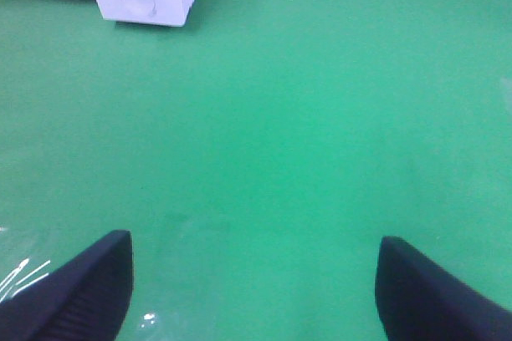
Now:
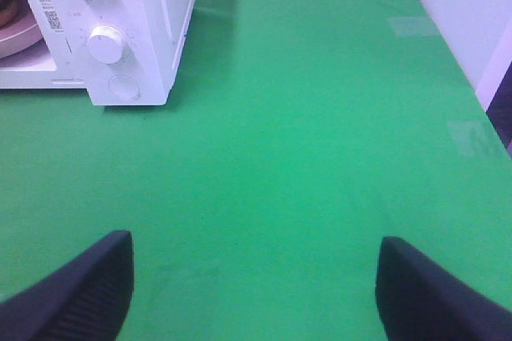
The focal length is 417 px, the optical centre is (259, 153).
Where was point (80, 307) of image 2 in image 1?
on the gripper
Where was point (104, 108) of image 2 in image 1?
[116, 23]
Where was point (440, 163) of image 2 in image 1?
[485, 128]
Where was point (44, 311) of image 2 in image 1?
on the gripper
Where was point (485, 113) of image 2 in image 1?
out of view
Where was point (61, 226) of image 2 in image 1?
[66, 158]
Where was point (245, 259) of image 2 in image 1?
[259, 216]
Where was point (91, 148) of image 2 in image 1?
[100, 70]
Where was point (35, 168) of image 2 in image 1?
[39, 87]
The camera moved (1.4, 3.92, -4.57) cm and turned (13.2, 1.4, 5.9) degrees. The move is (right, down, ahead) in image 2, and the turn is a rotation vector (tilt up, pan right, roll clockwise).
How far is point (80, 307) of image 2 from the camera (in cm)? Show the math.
Match in image 1: it moves with the camera, so can't triangulate
Depth ≈ 8.3 cm
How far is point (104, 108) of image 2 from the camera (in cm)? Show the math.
Match in image 1: (116, 23)
Lens distortion: small
With the camera's turn undone = (116, 23) rotated by (-13.2, -1.4, -5.9) degrees = (103, 137)
Disparity in y = 137 - 108 = 29 px
Pixels from centre = 137 - 153 = -16 px
Depth = (focal length * move down - pixels from centre * move ahead) / disparity = (417 * 3.92 - (-16) * (-4.57)) / 29 = (1634.64 - 73.12) / 29 = 1561.52 / 29 = 53.8 cm
